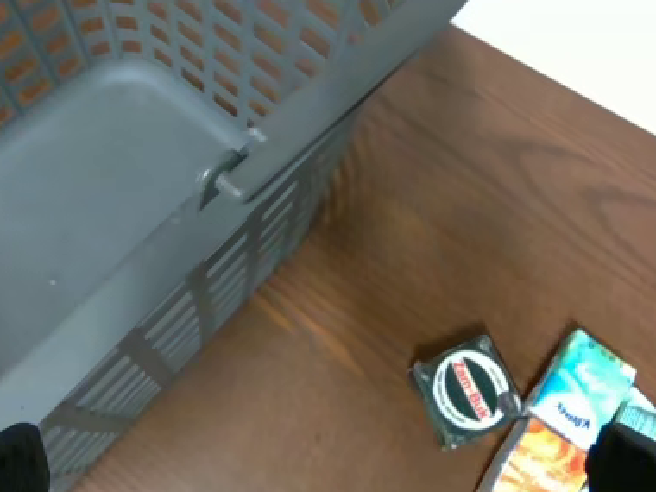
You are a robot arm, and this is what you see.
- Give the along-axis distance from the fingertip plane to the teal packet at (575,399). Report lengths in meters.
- 0.242 meters
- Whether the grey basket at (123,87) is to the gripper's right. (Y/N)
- N
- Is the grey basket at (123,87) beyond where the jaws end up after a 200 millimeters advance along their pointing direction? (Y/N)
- Y
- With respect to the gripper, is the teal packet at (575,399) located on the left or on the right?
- right
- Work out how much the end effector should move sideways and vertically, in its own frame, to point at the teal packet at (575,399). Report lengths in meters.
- 0.186 meters right / 0.191 meters down
